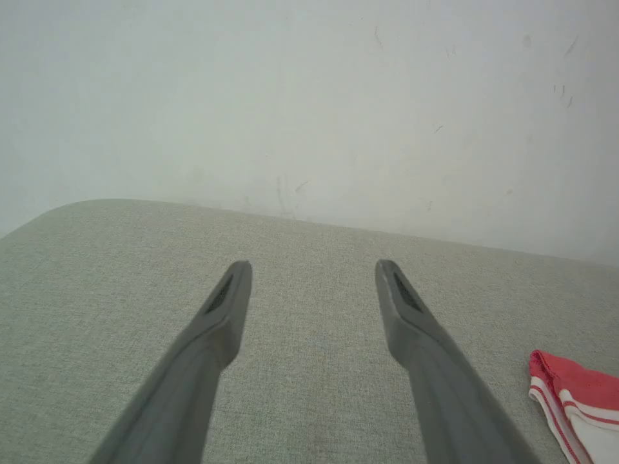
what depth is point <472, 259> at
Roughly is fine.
15 inches

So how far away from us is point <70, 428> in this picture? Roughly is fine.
7 inches

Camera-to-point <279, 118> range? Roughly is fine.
20 inches

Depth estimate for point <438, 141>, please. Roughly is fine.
19 inches

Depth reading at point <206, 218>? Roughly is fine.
17 inches

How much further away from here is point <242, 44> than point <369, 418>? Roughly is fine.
10 inches

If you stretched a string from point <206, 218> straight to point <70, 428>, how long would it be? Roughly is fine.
11 inches

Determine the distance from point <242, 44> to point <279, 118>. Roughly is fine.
4 inches

